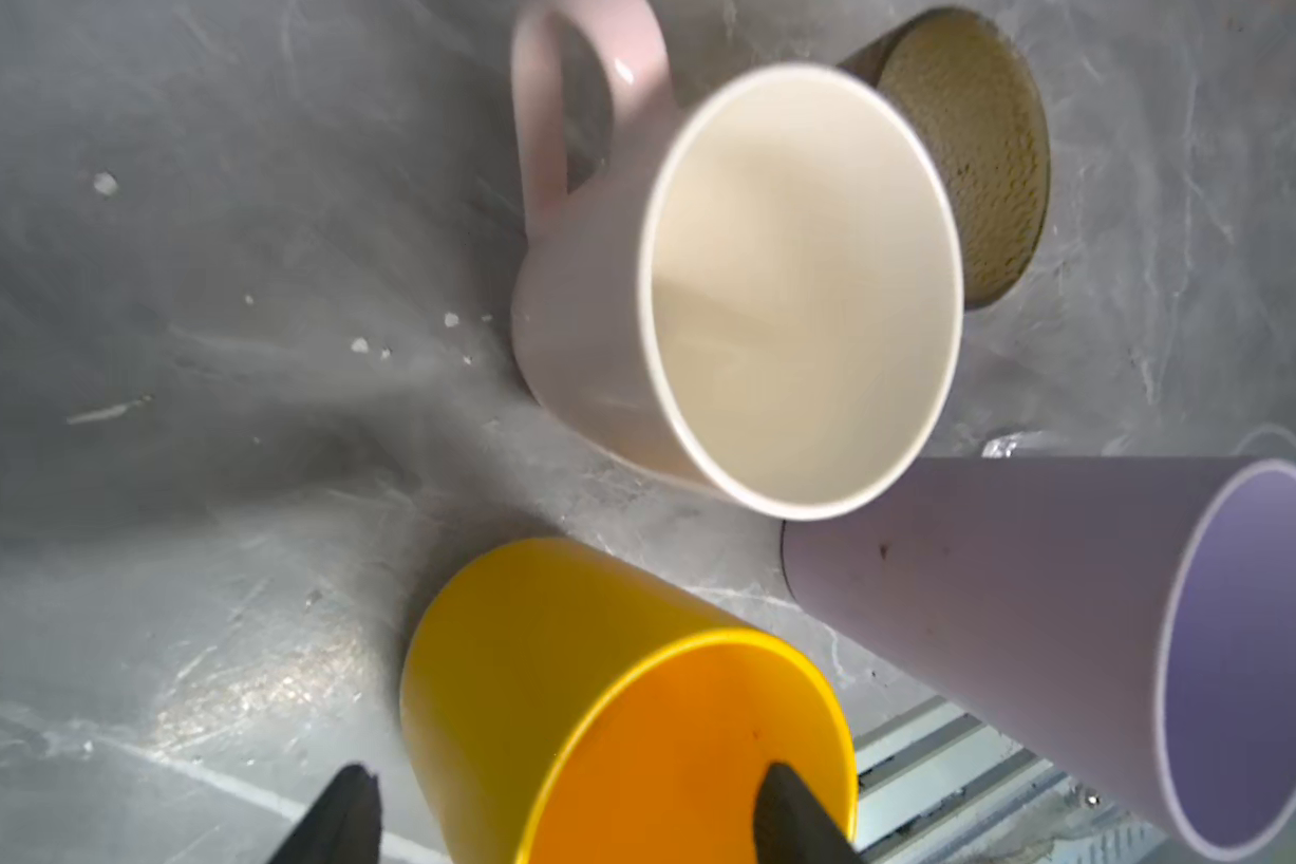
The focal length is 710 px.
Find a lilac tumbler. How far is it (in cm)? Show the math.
Position in the image: (1114, 599)
Endpoints: (1001, 730), (1167, 459)
Size in pixels = √((1167 - 1001)² + (730 - 459)²) = 318 px
True size ≈ 7.6 cm
Depth = focal length × true size / size in pixels = 710 × 7.6 / 318 = 17.0 cm
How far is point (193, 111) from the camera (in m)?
0.178
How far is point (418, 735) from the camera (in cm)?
17.7
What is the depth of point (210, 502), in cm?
18.4
